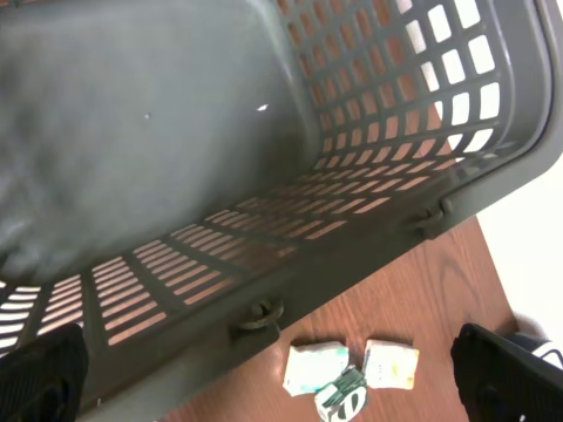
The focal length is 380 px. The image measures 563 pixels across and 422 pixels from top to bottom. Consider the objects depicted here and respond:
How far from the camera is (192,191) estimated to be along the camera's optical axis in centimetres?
39.5

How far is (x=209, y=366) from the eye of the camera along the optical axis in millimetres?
142

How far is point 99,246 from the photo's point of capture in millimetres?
352

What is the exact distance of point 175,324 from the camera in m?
0.149

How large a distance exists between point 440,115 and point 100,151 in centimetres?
30.6

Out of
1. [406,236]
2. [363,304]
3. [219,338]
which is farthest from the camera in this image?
[363,304]

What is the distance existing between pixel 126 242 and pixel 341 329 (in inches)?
11.66

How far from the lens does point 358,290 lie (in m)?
0.518

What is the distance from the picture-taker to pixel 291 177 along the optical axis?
448 millimetres

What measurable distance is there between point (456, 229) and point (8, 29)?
0.624 meters

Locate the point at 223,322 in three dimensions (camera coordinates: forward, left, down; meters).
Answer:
(0.145, 0.022, 0.043)

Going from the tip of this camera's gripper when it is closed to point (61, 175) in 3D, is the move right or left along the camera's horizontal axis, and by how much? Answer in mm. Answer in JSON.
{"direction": "left", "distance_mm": 196}

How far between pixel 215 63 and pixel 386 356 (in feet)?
1.359

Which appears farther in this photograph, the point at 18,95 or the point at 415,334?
the point at 415,334

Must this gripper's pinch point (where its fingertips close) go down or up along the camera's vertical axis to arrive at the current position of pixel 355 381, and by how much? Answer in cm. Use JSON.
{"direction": "down", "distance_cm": 17.0}

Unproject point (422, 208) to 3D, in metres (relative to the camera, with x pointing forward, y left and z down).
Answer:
(0.191, -0.070, -0.001)

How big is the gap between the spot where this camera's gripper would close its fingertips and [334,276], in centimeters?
8.1

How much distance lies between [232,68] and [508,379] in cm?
40.7

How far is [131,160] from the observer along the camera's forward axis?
1.206 feet

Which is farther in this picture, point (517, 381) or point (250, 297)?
point (250, 297)

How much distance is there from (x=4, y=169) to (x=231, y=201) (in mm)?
211

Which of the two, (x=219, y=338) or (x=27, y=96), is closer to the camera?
(x=219, y=338)

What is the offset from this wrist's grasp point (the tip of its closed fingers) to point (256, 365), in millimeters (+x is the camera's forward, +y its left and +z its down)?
(349, 25, 147)

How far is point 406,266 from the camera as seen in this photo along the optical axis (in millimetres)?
561

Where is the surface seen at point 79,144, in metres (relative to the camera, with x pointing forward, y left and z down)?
(0.346, 0.189, -0.062)

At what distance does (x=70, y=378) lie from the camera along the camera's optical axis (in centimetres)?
8.9

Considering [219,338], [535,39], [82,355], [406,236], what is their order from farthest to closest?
[535,39]
[406,236]
[219,338]
[82,355]
